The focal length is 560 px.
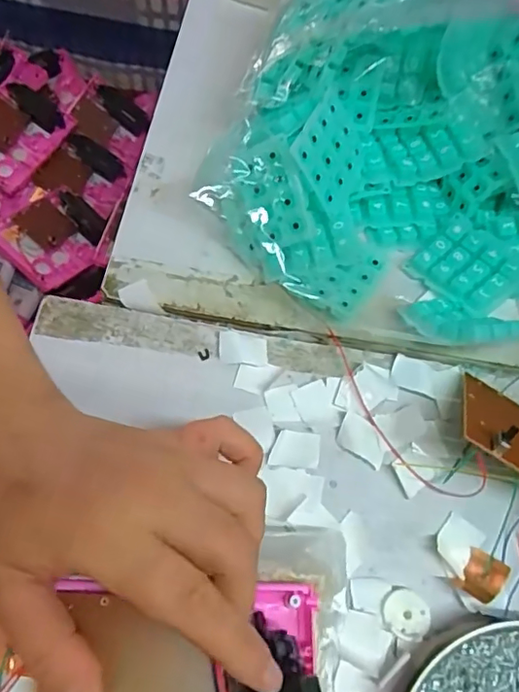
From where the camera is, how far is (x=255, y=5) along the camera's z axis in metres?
0.450

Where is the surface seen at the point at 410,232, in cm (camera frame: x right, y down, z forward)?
(9.5, -7.1, 35.5)

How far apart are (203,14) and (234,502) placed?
418mm

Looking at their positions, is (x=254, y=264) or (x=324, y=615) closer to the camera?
(x=324, y=615)

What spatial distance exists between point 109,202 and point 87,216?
63 mm

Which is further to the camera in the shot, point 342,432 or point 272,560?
point 342,432

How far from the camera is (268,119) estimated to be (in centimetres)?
32.6

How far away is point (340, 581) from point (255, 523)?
2.62 inches

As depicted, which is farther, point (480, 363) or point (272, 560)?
point (480, 363)

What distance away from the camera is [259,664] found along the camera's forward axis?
0.196m

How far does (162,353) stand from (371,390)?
0.123m

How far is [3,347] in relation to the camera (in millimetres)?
252

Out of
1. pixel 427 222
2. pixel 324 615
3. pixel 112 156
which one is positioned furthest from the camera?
pixel 112 156

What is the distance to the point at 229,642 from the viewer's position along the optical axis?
19.1cm

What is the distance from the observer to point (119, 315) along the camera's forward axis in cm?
33.2

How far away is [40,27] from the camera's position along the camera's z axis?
1027 mm

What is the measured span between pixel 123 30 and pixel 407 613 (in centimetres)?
105.6

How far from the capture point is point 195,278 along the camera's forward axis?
1.112 feet

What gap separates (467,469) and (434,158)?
7.25 inches

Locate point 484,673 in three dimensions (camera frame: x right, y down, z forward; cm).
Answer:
(10.5, 15.3, 25.9)

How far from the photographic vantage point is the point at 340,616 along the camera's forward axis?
0.253m

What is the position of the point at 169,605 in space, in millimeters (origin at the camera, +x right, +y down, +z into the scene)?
(-31, 90, 191)

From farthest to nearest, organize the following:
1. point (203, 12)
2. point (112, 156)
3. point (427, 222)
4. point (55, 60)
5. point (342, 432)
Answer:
point (55, 60) → point (112, 156) → point (203, 12) → point (427, 222) → point (342, 432)
